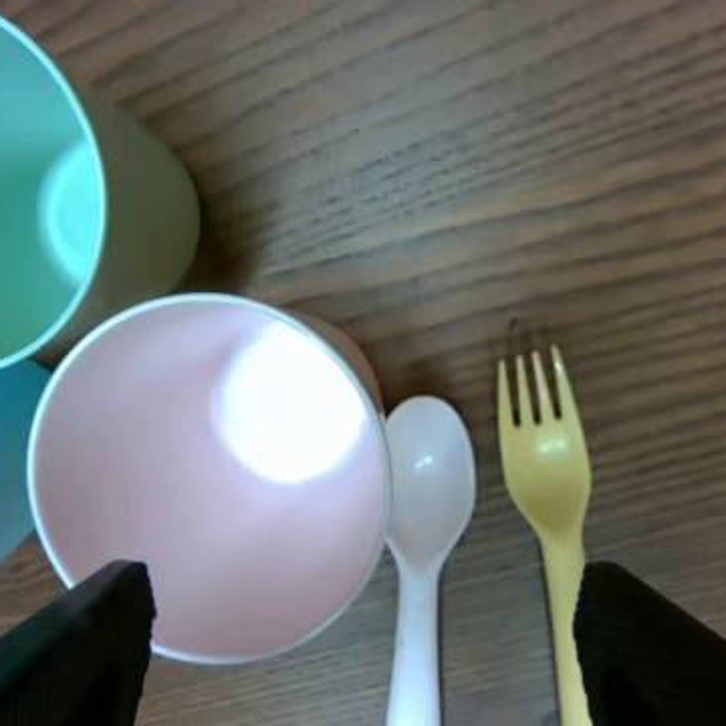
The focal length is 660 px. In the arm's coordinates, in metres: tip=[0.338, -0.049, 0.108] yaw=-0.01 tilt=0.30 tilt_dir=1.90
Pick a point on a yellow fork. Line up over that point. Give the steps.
Yellow fork: at (541, 440)
Spot straight below the gripper: (374, 500)
Offset right in the picture ≈ 0.045 m
Offset up in the picture ≈ -0.004 m
Picture right, in the arm's axes = (cos(yaw), sin(yaw)) = (cos(-0.01), sin(-0.01)) = (1.000, -0.010)
Picture up, in the arm's axes = (-sin(yaw), cos(yaw)) = (0.010, 1.000)
Move = offset right × picture right + offset up × picture up = 0.045 × (1.000, -0.010) + (-0.004) × (0.010, 1.000) = (0.045, -0.004) m
New position = tip + move = (0.338, -0.049) + (0.045, -0.004) = (0.383, -0.053) m
Length of the move = √(0.045² + (-0.004)²) = 0.045 m
Lined up to begin with (within 0.02 m)? 0.045 ≥ 0.02, so no
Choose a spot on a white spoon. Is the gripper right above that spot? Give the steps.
White spoon: at (432, 460)
Spot straight below the gripper: (374, 500)
Offset right in the picture ≈ 0.013 m
Offset up in the picture ≈ -0.010 m (as if seen from straight overhead; perspective puts the point's pixel above the landing spot)
Picture right, in the arm's axes = (cos(yaw), sin(yaw)) = (cos(-0.01), sin(-0.01)) = (1.000, -0.010)
Picture up, in the arm's axes = (-sin(yaw), cos(yaw)) = (0.010, 1.000)
Move = offset right × picture right + offset up × picture up = 0.013 × (1.000, -0.010) + (-0.010) × (0.010, 1.000) = (0.013, -0.010) m
New position = tip + move = (0.338, -0.049) + (0.013, -0.010) = (0.351, -0.059) m
Length of the move = √(0.013² + (-0.010)²) = 0.016 m
Lined up (within 0.02 m)? 0.016 < 0.02, so yes
